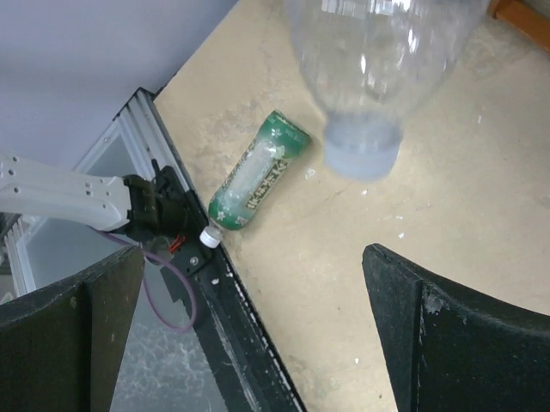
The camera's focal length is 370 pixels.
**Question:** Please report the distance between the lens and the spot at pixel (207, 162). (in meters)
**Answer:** 0.630 meters

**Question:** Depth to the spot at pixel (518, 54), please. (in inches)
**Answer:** 16.5 inches

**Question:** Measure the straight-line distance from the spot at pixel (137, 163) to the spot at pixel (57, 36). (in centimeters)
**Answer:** 24.8 centimeters

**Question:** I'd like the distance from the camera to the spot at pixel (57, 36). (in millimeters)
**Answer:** 576 millimeters

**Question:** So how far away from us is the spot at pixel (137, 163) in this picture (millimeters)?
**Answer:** 713 millimeters

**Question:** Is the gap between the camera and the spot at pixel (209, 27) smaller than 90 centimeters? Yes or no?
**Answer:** yes

